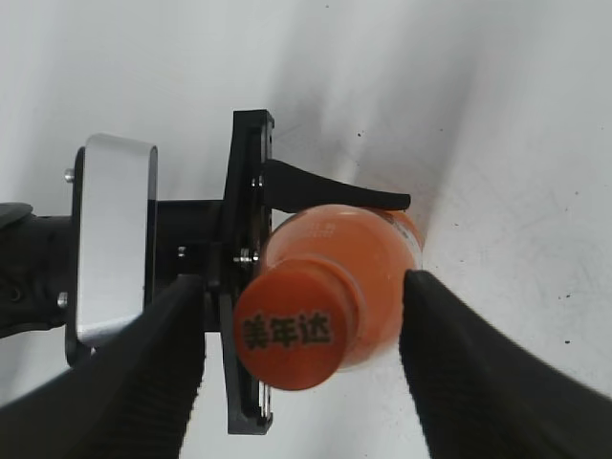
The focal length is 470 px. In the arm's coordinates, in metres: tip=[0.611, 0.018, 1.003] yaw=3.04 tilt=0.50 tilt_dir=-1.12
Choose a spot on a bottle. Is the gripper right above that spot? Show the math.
Bottle: at (321, 308)
Where the gripper would land: (303, 310)
Error right in the picture: about 0.007 m
Error up in the picture: about 0.003 m
Picture right, in the arm's axes = (cos(yaw), sin(yaw)) = (cos(3.04), sin(3.04)) = (-0.995, 0.101)
Picture up, in the arm's axes = (-sin(yaw), cos(yaw)) = (-0.101, -0.995)
Move = error right * picture right + error up * picture up = 0.007 * (-0.995, 0.101) + 0.003 * (-0.101, -0.995) = (-0.007, -0.002) m
Goal = tip + move = (0.611, 0.018) + (-0.007, -0.002) = (0.604, 0.016) m
Distance to move = sqrt((-0.007)^2 + (-0.002)^2) = 0.007 m
Lined up (within 0.02 m)? 0.007 < 0.02, so yes
